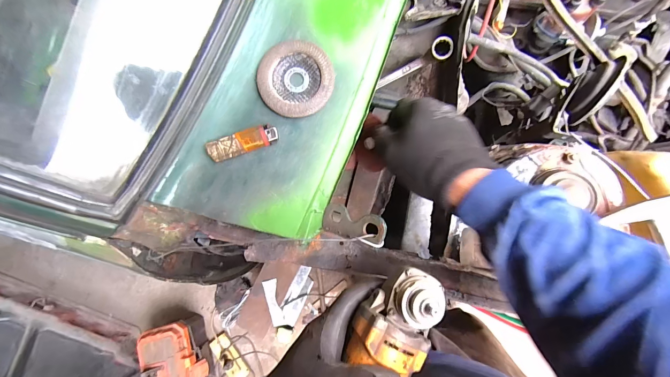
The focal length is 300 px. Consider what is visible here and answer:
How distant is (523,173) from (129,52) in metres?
0.839

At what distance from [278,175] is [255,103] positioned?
0.284ft

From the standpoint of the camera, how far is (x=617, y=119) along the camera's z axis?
0.605 metres

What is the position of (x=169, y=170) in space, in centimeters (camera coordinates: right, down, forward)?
(-18.5, -2.1, 33.6)

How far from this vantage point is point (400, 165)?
0.989 feet

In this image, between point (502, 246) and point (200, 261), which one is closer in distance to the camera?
point (502, 246)

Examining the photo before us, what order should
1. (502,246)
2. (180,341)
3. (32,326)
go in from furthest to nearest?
(32,326) > (180,341) > (502,246)

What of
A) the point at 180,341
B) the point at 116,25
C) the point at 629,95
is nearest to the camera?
the point at 629,95

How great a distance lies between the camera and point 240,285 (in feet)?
4.406

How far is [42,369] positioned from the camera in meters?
1.123

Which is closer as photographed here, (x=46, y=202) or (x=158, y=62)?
(x=46, y=202)

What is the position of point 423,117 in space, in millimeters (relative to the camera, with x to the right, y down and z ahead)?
(86, -69, 293)

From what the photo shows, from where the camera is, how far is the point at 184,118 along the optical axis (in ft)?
1.054

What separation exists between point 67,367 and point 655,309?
168.5 cm

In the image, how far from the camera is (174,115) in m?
0.316

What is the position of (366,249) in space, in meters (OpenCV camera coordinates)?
(0.040, 0.077, 0.375)

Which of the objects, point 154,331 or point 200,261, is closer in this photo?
point 200,261

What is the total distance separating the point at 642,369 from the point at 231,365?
55.33 inches

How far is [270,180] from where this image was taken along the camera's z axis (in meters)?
0.342

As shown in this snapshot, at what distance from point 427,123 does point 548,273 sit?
0.515 ft

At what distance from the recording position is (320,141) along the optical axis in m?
0.342

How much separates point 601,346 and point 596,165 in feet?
0.932

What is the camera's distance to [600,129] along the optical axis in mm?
595
